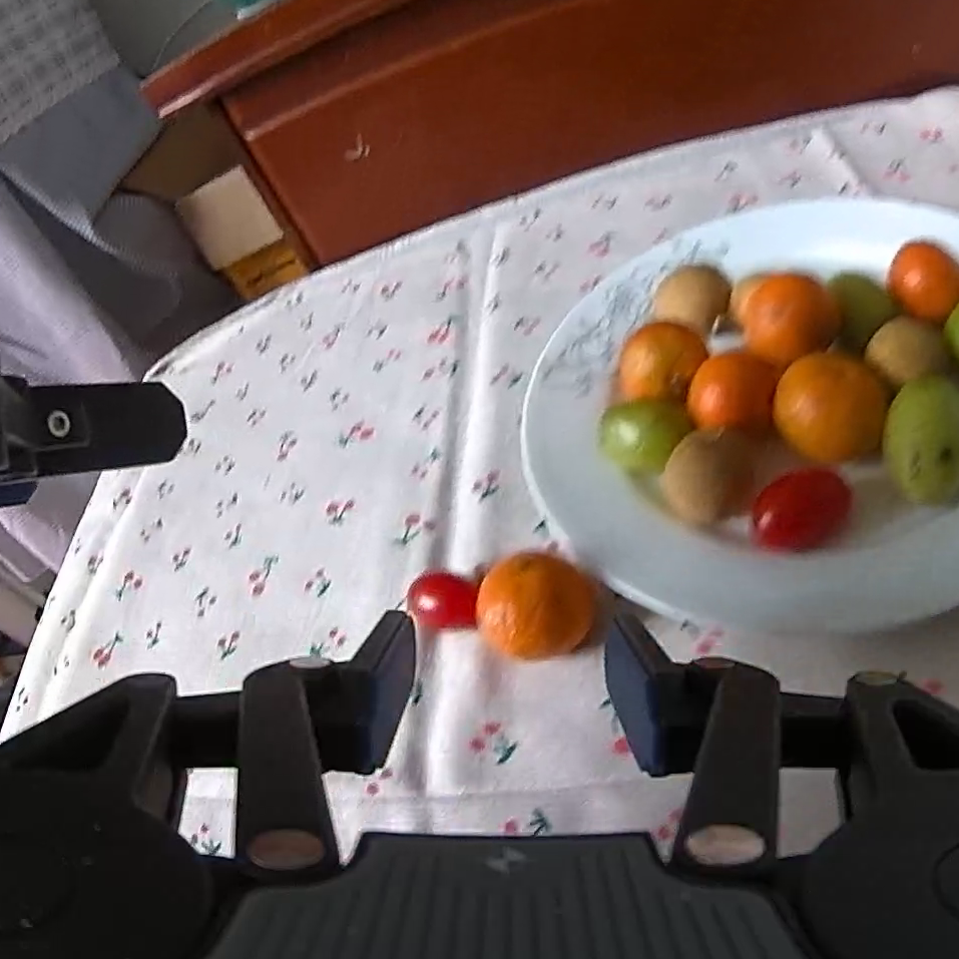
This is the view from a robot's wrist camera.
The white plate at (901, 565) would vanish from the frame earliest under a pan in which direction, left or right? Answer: left
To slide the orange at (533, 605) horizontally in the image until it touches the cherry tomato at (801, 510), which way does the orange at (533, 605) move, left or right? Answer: right
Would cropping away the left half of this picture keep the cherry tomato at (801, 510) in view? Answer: yes
